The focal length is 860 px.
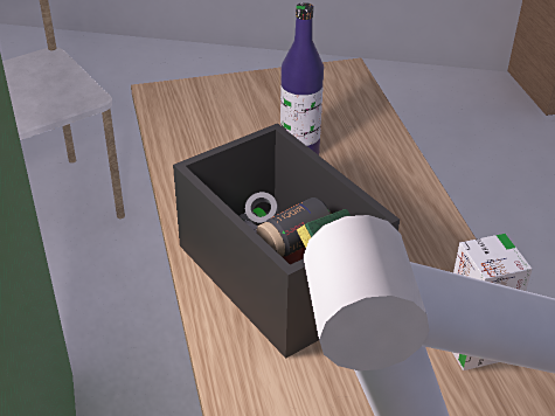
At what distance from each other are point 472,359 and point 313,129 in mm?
549

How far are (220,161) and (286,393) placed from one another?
1.270ft

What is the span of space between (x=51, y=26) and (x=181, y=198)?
5.395 feet

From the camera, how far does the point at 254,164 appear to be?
1414 millimetres

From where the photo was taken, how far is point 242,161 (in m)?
1.394

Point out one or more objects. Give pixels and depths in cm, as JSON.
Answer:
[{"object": "bottle", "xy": [303, 83], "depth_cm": 150.4}, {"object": "jar", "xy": [289, 226], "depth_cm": 125.5}]

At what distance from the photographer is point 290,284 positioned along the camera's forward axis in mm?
1153

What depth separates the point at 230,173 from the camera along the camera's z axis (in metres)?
1.392

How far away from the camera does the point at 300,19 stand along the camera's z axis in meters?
1.452

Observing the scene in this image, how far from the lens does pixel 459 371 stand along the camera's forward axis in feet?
4.046

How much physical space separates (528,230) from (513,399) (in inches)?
68.78

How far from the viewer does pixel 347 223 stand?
0.690 m

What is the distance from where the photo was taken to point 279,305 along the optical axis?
1.195 meters

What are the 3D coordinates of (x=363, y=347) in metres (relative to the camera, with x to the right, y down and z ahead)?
(0.067, 0.108, 0.662)

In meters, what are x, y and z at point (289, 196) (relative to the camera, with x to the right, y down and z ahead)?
(0.020, -0.019, 1.448)

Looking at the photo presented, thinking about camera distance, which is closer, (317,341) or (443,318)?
(443,318)
